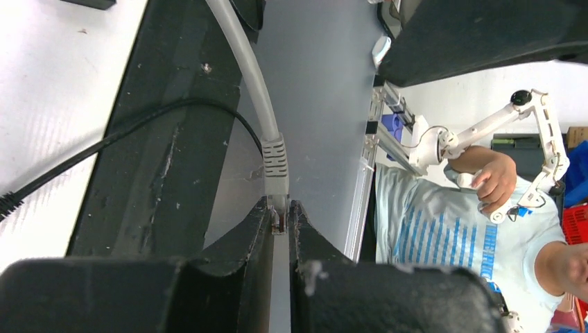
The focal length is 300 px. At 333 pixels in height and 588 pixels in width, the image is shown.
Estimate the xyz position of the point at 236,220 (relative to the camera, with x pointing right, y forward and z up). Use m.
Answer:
(-0.072, 0.389, -0.065)

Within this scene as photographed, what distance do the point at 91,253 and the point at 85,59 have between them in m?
0.164

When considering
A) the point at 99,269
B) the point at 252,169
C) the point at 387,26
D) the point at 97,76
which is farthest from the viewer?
the point at 387,26

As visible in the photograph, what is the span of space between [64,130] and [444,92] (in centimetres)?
238.9

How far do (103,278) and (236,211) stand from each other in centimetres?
36.1

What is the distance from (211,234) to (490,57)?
1.056 ft

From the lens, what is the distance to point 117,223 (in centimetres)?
27.2

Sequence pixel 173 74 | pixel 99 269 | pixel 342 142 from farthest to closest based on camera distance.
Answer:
1. pixel 342 142
2. pixel 173 74
3. pixel 99 269

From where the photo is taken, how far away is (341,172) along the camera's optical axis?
0.609 metres

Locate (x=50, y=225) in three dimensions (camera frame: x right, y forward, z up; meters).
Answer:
(-0.191, 0.234, -0.043)

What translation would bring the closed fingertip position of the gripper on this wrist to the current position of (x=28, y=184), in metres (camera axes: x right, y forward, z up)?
(-0.188, 0.067, 0.006)

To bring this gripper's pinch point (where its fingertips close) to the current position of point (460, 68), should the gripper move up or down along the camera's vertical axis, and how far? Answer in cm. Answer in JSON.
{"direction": "up", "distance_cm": 5.6}

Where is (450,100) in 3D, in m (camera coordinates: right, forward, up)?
(1.130, 2.131, 0.500)

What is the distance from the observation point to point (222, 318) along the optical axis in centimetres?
5.3

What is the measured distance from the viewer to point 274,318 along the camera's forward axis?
0.370 feet

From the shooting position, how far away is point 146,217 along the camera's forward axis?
0.293m

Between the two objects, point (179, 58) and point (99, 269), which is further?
point (179, 58)

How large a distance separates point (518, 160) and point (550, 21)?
6.808 feet

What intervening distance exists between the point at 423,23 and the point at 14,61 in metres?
0.268

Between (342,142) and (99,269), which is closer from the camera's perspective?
(99,269)

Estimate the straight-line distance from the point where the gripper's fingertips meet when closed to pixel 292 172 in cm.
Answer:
33.1

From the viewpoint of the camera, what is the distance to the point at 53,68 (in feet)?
0.750

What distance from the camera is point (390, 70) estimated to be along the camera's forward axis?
117 millimetres

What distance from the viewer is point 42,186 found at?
229 mm

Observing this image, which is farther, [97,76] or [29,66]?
[97,76]

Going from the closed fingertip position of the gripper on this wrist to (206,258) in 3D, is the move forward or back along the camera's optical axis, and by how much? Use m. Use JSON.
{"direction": "back", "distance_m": 0.072}

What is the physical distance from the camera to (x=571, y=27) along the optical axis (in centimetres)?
10.9
